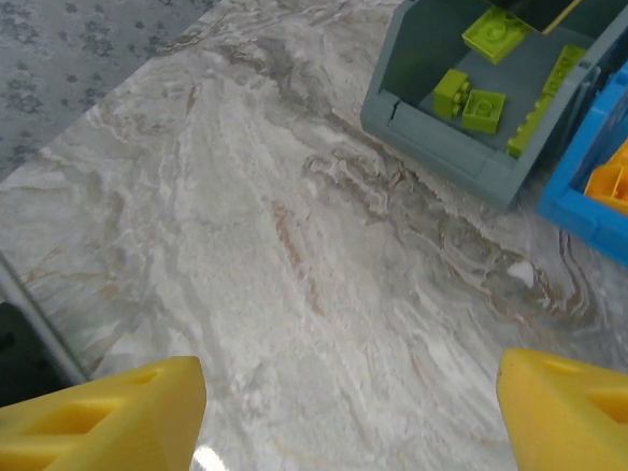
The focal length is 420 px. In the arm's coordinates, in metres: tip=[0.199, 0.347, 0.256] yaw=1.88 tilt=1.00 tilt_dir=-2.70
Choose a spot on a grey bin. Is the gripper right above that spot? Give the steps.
Grey bin: pixel (426, 51)
Spot straight below the gripper: (418, 436)
Gap right in the picture ≈ 0.044 m
Gap up in the picture ≈ 0.307 m
Picture right, in the arm's axes = (cos(yaw), sin(yaw)) = (cos(1.88), sin(1.88)) = (-0.304, 0.953)
Picture up, in the arm's axes = (-sin(yaw), cos(yaw)) = (-0.953, -0.304)
Move = gap right · picture right + gap up · picture up = 0.044 · (-0.304, 0.953) + 0.307 · (-0.953, -0.304) = (-0.306, -0.051) m
Goal = tip + move = (0.199, 0.347) + (-0.306, -0.051) = (-0.107, 0.296) m
Length of the move = √((-0.306)² + (-0.051)²) = 0.310 m
Lined up (within 0.02 m)? 0.310 ≥ 0.02, so no
